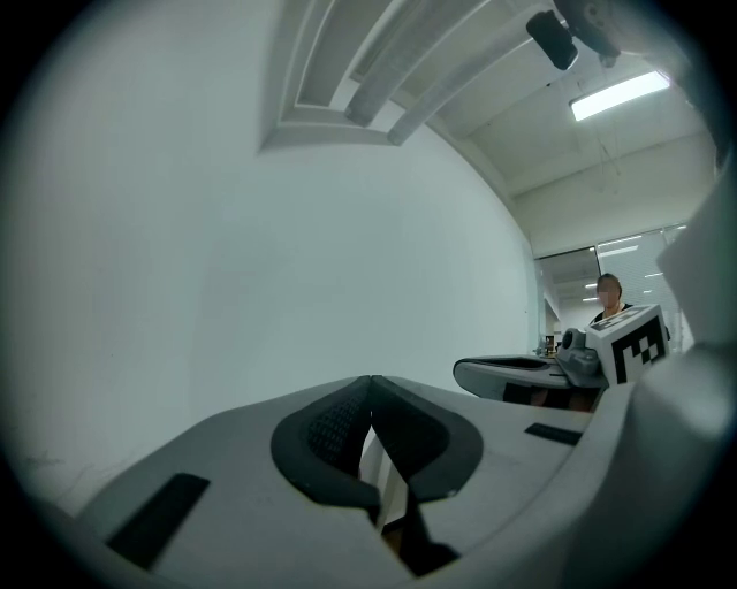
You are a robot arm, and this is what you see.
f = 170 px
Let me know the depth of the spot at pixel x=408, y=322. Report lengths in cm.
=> About 69.5 cm from the camera.
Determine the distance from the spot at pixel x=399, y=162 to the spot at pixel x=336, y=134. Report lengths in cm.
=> The distance is about 35.7 cm.
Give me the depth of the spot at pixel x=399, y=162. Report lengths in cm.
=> Approximately 80.1 cm.
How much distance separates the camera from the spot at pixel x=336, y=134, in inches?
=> Roughly 24.7 in from the viewpoint.
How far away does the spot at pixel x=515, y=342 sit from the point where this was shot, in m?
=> The depth is 1.358 m.
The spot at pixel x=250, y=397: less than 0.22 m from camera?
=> No
